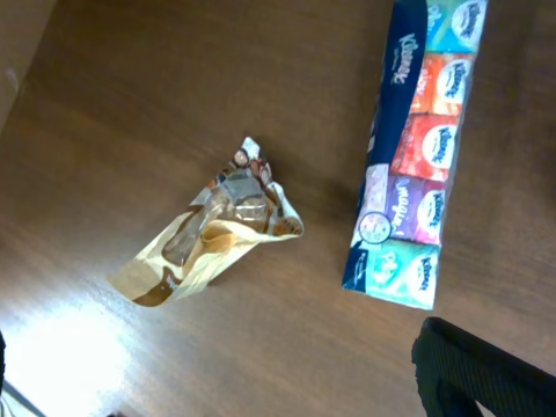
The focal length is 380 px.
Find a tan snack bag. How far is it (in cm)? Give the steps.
Position in the image: (240, 216)
Edges: (158, 305), (276, 183)
Apparent size = sqrt((276 - 158)^2 + (305 - 183)^2) = 170 px
Actual size: about 17.1 cm
Distance from the camera = focal length * actual size / apparent size = 380 * 17.1 / 170 = 38.2 cm
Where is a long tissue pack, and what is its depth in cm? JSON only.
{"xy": [436, 30], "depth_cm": 31.6}
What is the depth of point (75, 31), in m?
0.526
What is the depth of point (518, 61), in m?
0.343
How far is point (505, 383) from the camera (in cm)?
6.5
